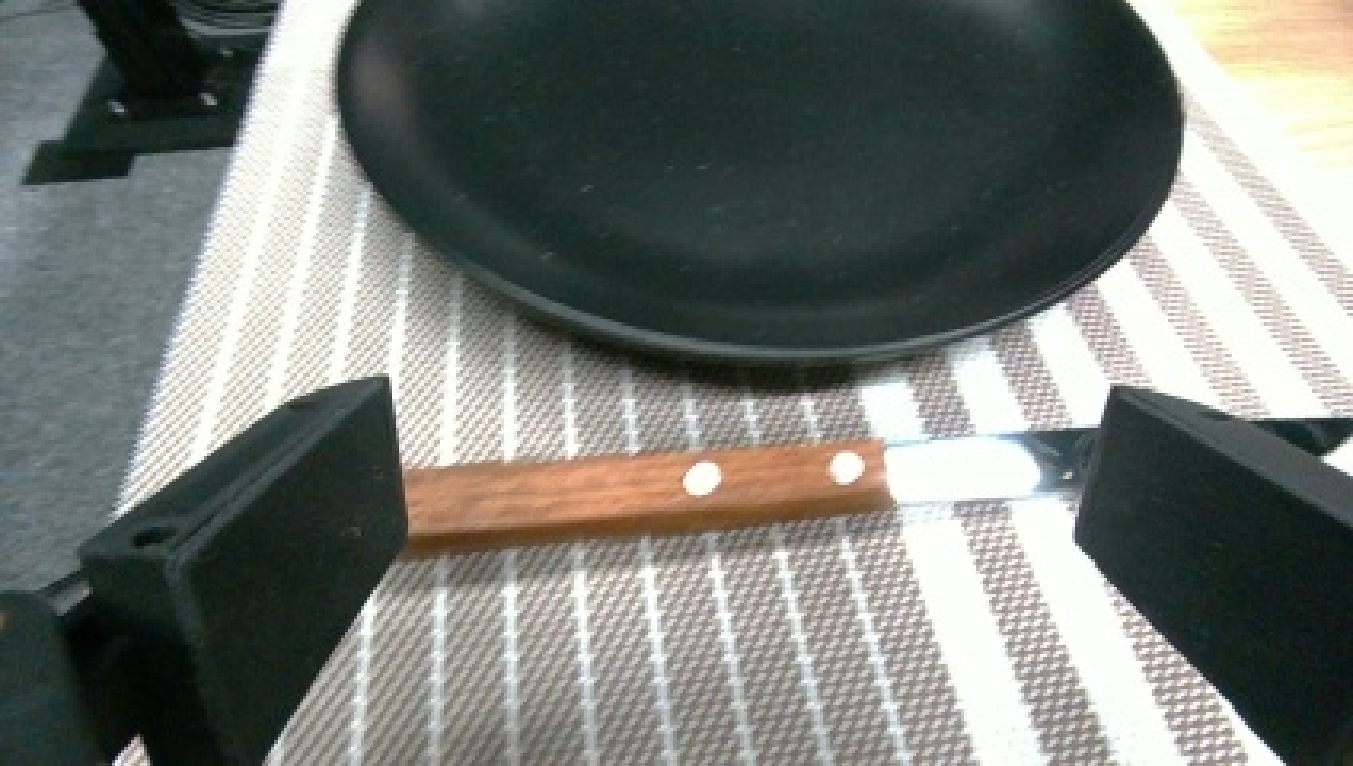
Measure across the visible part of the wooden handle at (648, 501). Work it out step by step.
Real size ≈ 1.4 cm
Edge pixels: (644, 455), (651, 532)
Apparent size = √((651 - 644)² + (532 - 455)²) = 77 px
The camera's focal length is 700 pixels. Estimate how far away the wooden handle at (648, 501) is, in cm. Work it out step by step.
Distance = focal length × real size / apparent size = 700 × 1.4 / 77 = 12.7 cm
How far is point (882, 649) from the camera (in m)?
0.12
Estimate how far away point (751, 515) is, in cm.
13.1
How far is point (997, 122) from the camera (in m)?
0.19
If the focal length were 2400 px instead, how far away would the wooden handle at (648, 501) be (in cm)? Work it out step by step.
Distance = focal length × real size / apparent size = 2400 × 1.4 / 77 = 43.6 cm
